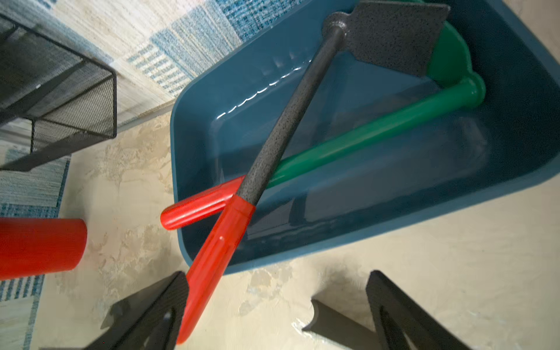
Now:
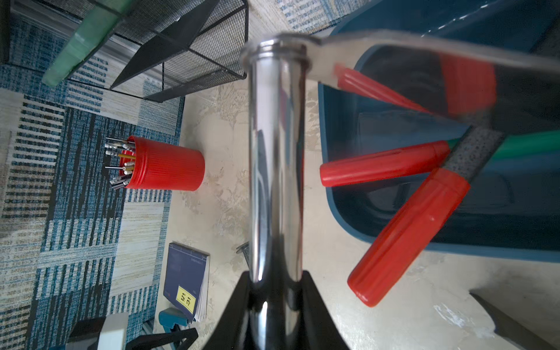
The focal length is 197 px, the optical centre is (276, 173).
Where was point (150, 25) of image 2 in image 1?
[5, 91]
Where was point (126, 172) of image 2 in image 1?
out of view
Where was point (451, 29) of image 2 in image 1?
[269, 91]
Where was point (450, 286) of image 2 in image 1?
[299, 298]
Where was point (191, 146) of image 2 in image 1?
[72, 216]
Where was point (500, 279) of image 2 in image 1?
[326, 279]
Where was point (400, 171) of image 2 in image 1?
[223, 203]
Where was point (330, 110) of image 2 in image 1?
[185, 159]
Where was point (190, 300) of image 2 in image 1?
out of view
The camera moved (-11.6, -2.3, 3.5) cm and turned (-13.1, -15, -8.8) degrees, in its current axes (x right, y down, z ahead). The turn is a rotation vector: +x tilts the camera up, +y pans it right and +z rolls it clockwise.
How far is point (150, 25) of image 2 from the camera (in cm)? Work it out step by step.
In image 1: (5, 91)
Lens distortion: small, but non-square pixels can throw off triangulation
Depth ≈ 41.4 cm
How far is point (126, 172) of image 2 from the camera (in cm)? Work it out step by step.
In image 1: out of view, so can't triangulate
Depth ≈ 38.6 cm
